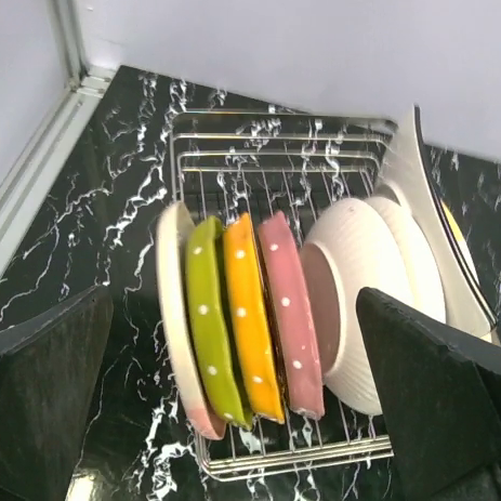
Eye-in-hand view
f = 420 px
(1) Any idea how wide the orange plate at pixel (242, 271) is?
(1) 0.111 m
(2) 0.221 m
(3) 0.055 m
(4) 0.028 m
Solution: (4)
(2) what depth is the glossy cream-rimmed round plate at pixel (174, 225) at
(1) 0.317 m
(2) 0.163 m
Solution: (1)
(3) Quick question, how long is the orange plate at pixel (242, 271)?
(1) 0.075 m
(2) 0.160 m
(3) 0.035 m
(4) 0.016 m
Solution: (2)
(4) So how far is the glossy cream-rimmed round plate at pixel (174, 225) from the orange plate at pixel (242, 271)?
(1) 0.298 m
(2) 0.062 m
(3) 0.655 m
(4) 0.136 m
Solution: (2)
